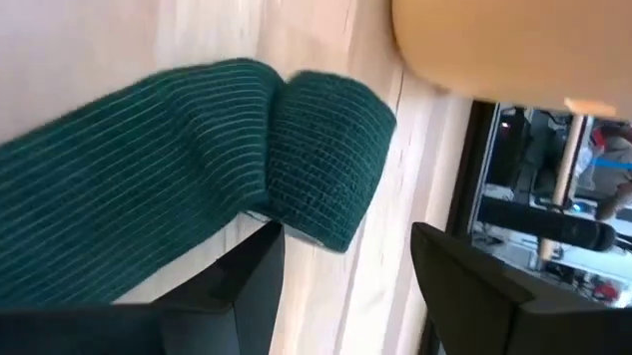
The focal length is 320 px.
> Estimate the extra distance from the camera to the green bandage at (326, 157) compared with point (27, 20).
3.7 centimetres
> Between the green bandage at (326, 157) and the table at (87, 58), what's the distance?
7.5 centimetres
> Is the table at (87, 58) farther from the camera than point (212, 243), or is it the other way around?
point (212, 243)
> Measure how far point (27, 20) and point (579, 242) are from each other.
158.5 centimetres
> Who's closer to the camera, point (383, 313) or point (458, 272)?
point (458, 272)
